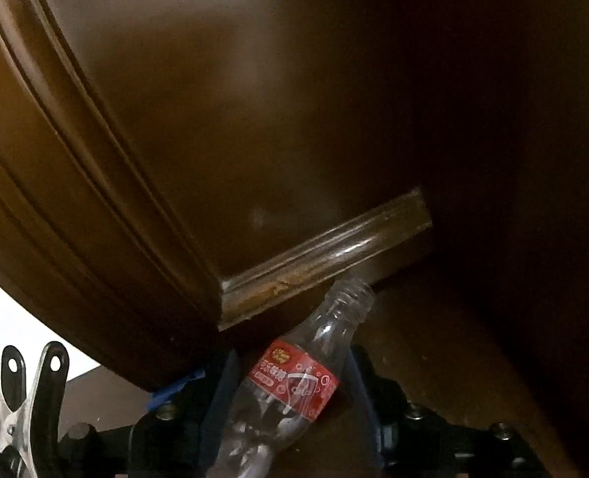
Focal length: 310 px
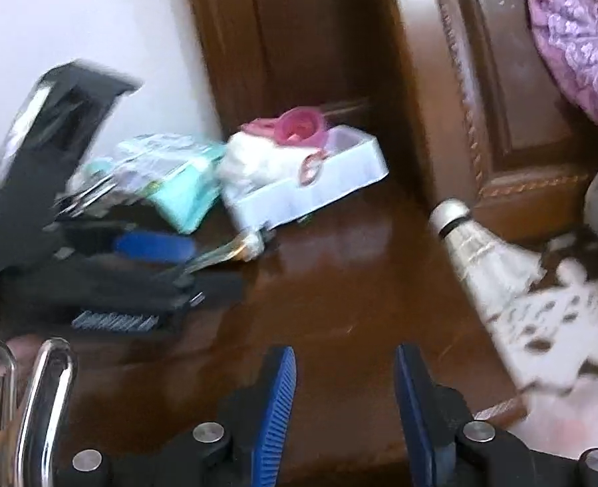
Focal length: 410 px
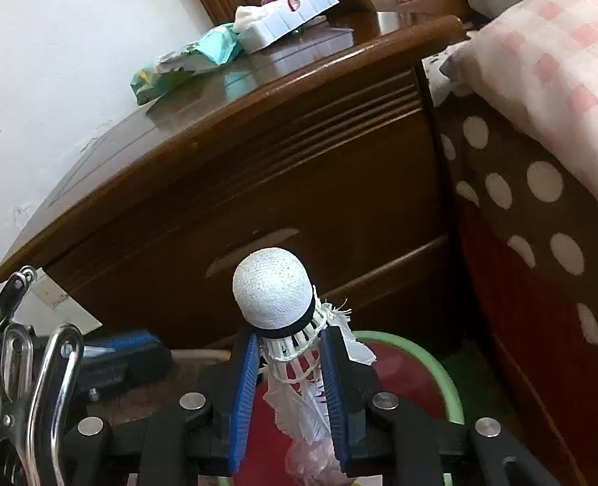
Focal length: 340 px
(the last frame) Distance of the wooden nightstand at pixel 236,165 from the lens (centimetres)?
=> Estimated at 25.0 centimeters.
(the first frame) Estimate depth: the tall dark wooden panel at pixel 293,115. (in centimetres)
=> Somewhere near 10.4 centimeters.
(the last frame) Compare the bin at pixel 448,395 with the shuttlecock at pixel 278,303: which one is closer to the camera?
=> The shuttlecock is the nearer one.
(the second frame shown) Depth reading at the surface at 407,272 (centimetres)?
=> Depth: 23.4 centimeters.
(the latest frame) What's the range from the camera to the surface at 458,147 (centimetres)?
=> Approximately 26.6 centimeters.
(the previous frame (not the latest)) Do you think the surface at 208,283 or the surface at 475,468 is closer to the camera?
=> It looks like the surface at 475,468 is nearer.
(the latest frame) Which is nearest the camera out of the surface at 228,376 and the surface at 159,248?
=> It looks like the surface at 228,376 is nearer.
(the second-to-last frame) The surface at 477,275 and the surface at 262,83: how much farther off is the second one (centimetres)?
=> Depth difference is 18.4 centimeters.
